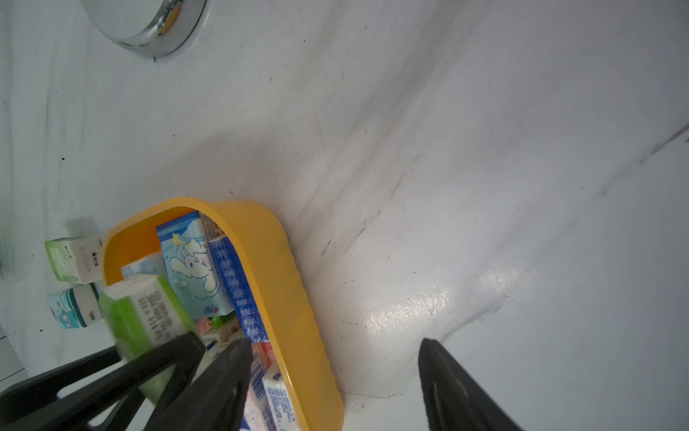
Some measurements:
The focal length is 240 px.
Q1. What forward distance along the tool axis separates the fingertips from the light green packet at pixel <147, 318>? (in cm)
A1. 5.5

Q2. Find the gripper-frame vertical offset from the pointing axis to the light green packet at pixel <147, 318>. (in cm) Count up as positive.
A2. -4.5

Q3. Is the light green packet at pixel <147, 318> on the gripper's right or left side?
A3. left

